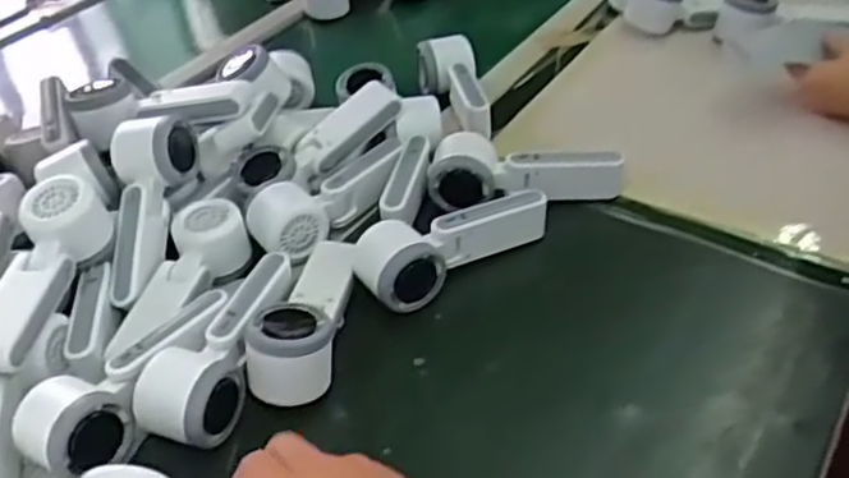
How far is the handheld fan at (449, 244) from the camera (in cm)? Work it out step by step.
Edges: (352, 269), (545, 228)
Actual size ≈ 16.0 cm
Size in pixels = √((545 - 352)² + (269 - 228)²) = 197 px
Focal length ≈ 830 px
Depth = focal length × actual size / size in pixels = 830 × 16.0 / 197 = 67.4 cm
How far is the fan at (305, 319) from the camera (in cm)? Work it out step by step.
Edges: (319, 242), (284, 407)
Actual size ≈ 12.7 cm
Size in pixels = √((319 - 284)² + (407 - 242)²) = 169 px
Depth = focal length × actual size / size in pixels = 830 × 12.7 / 169 = 62.4 cm
